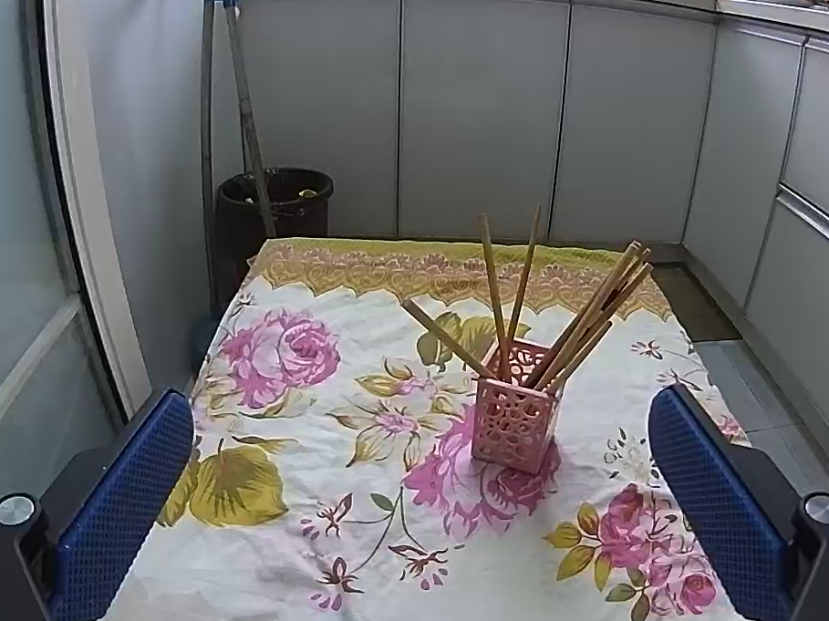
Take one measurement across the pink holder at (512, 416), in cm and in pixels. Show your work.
Real size ~ 7.2 cm
Edges: (476, 397), (557, 412)
Size in the image = sqrt((557 - 476)**2 + (412 - 397)**2) = 82 px
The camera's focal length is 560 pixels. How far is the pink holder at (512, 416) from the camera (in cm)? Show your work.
Distance = focal length * real size / size in the image = 560 * 7.2 / 82 = 49.2 cm
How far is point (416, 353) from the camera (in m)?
0.66
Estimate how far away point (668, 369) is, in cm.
63.1
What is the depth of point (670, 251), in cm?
152.5
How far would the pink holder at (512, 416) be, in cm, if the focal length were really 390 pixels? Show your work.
Distance = focal length * real size / size in the image = 390 * 7.2 / 82 = 34.2 cm
